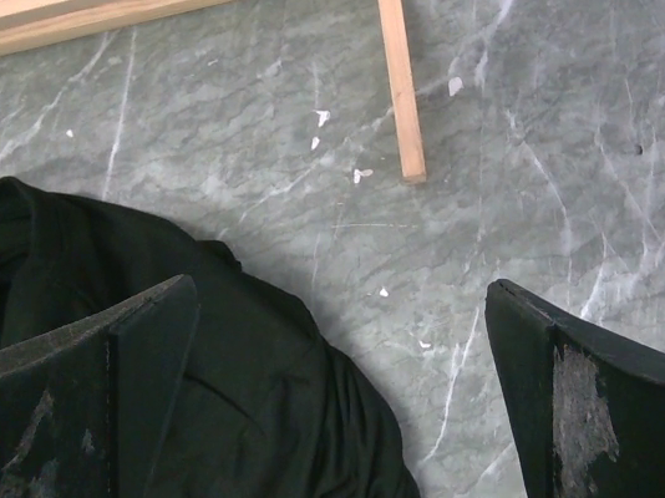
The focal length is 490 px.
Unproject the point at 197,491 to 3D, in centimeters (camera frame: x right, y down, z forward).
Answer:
(-6.8, 12.2, 25.5)

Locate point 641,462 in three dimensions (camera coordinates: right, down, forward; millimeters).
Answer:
(44, 30, 68)

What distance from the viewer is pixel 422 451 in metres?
0.265

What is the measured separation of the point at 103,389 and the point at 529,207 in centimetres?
22.6

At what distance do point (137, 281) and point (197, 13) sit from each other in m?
0.171

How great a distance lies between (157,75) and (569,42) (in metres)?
0.246

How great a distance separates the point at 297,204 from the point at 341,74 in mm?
81

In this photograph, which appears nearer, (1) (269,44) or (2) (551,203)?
(2) (551,203)

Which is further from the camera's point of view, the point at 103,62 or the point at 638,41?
the point at 103,62

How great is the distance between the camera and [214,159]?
0.296m

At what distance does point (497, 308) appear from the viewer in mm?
135

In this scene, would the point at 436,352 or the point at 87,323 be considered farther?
the point at 436,352

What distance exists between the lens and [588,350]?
0.283 feet

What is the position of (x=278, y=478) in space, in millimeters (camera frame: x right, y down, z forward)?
(-27, 114, 249)

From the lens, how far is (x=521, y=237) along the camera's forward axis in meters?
0.259

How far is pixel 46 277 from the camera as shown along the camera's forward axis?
246 mm

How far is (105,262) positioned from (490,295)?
8.28 inches

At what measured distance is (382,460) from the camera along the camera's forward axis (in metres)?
0.252

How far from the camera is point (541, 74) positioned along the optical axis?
26.1cm

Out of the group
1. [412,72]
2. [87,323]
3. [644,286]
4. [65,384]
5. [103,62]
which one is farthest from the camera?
[103,62]

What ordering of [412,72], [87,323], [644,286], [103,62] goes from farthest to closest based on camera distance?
1. [103,62]
2. [412,72]
3. [644,286]
4. [87,323]

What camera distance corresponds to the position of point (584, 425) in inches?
3.35

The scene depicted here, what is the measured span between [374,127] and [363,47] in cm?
4.9
